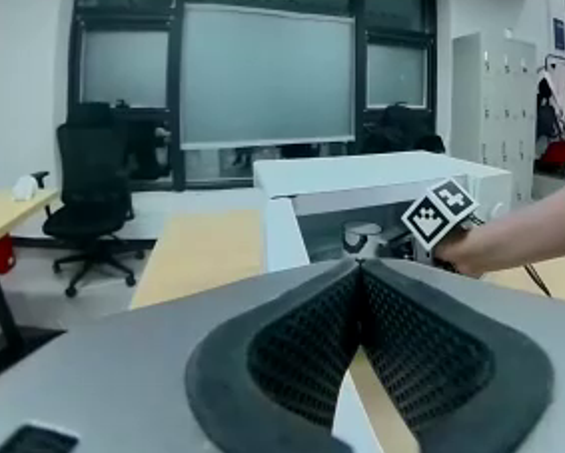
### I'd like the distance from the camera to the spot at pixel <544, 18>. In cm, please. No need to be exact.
About 230cm

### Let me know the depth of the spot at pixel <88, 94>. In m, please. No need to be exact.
About 2.36m

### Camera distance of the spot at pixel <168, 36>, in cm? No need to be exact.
About 225cm

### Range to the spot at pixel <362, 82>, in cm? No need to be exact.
About 262cm

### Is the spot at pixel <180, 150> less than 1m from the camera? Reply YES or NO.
NO

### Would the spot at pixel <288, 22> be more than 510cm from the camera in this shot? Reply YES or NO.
NO

